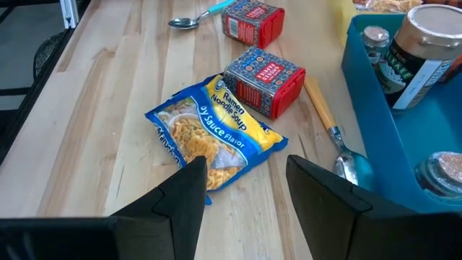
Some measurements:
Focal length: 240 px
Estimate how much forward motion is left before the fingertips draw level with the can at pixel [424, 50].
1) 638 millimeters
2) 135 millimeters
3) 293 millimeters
2) 135 millimeters

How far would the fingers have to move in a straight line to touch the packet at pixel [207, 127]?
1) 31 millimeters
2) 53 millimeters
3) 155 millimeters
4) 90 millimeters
3) 155 millimeters

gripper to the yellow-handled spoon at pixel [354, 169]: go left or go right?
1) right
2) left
1) right

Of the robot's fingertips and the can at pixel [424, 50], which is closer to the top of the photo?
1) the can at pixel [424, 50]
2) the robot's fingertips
1) the can at pixel [424, 50]

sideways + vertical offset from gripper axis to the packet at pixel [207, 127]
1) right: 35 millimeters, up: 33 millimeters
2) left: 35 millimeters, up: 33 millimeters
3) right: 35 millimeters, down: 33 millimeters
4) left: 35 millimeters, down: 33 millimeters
4) left: 35 millimeters, down: 33 millimeters

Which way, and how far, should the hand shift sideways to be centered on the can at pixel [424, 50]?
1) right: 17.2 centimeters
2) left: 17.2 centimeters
1) right: 17.2 centimeters

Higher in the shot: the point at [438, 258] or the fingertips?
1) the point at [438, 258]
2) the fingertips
2) the fingertips

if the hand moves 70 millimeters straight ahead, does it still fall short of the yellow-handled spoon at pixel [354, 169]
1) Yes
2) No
1) Yes

